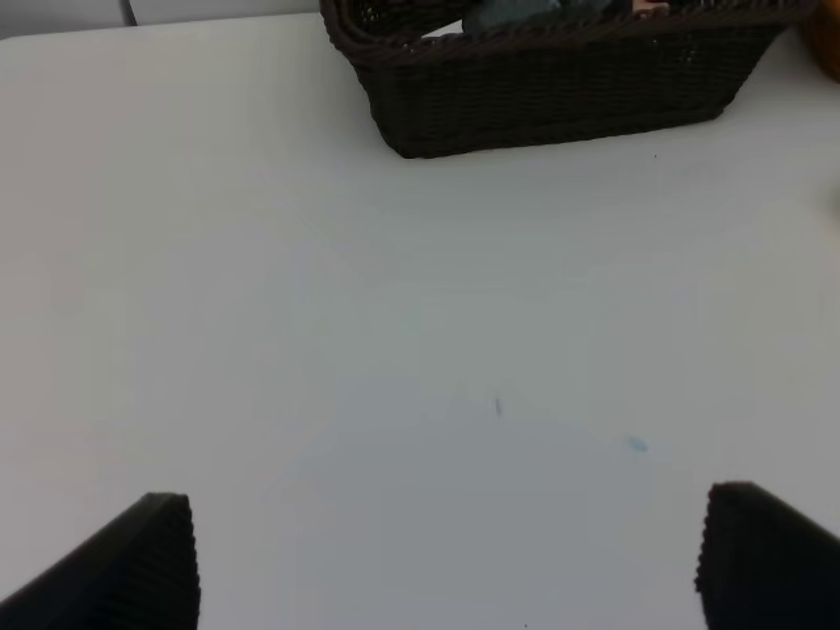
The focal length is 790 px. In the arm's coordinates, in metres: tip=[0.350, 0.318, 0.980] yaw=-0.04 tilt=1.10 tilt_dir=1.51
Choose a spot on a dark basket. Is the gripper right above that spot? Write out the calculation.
Dark basket: at (448, 95)
Where the gripper would land: below the picture
Error right in the picture ≈ 0.017 m
Error up in the picture ≈ 0.327 m
Picture right, in the arm's axes = (cos(yaw), sin(yaw)) = (cos(-0.04), sin(-0.04)) = (0.999, -0.040)
Picture up, in the arm's axes = (-sin(yaw), cos(yaw)) = (0.040, 0.999)
Move = error right · picture right + error up · picture up = 0.017 · (0.999, -0.040) + 0.327 · (0.040, 0.999) = (0.030, 0.326) m
New position = tip + move = (0.350, 0.318) + (0.030, 0.326) = (0.380, 0.644) m
Distance to move = √(0.030² + 0.326²) = 0.327 m
Lined up (within 0.02 m)? 0.327 ≥ 0.02, so no
